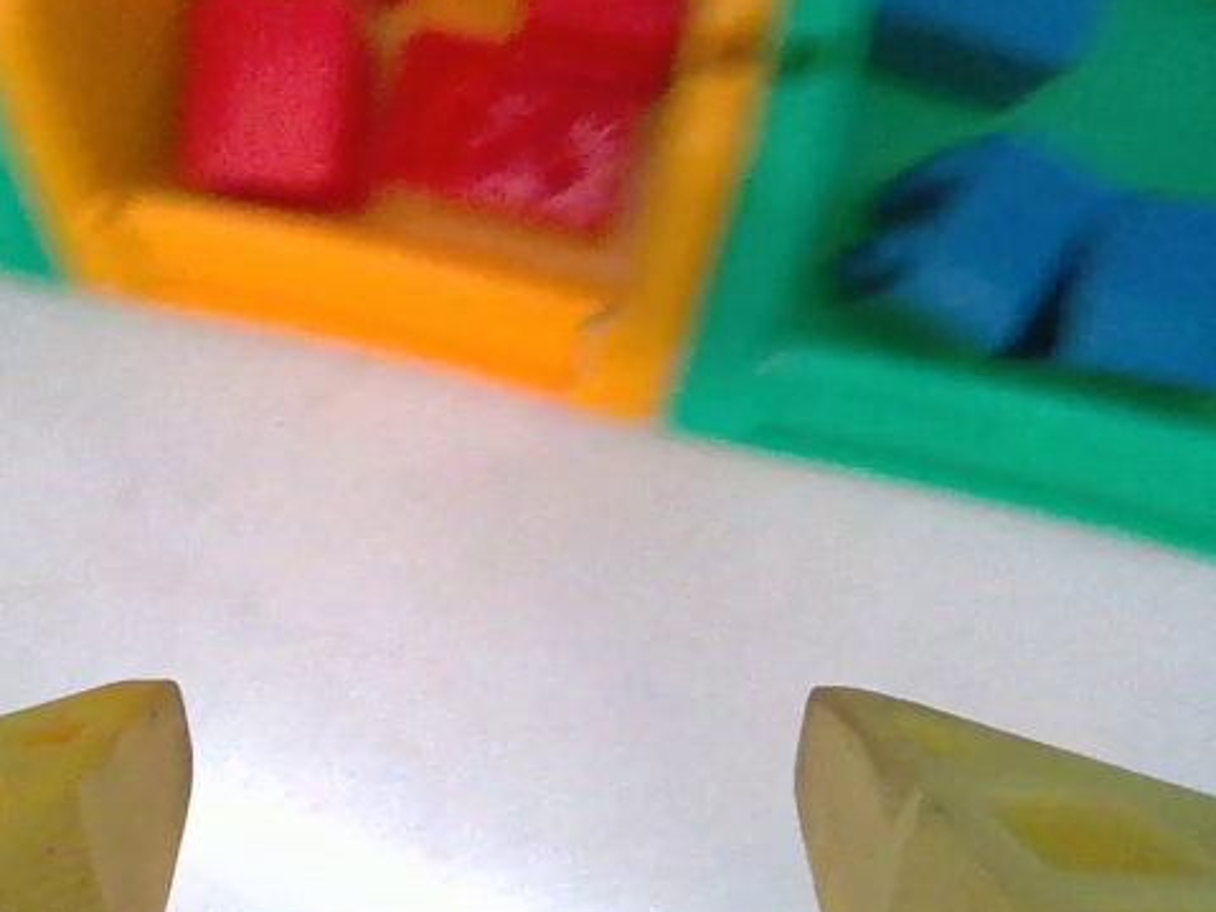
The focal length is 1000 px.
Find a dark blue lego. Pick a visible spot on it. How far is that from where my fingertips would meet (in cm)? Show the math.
Where the fingertips would meet: pixel (497, 732), depth ≈ 9.4 cm
Dark blue lego: pixel (1184, 298), depth ≈ 16.8 cm
Forward = object depth − fingertip depth = 16.8 − 9.4 = 7.4 cm
Right of the fingertips ≈ 11.8 cm
Down from the fingertips ≈ -4.7 cm
Straight-line distance = √(forward² + right² + down²) = √(7.4² + 11.8² + (-4.7)²) = 14.7 cm
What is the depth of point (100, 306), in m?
0.236
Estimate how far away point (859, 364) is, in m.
0.165
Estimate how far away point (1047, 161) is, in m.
0.158
